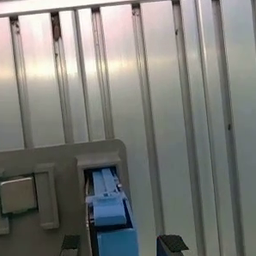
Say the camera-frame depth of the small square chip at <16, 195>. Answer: 317 mm.
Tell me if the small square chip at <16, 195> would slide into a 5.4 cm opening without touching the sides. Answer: yes
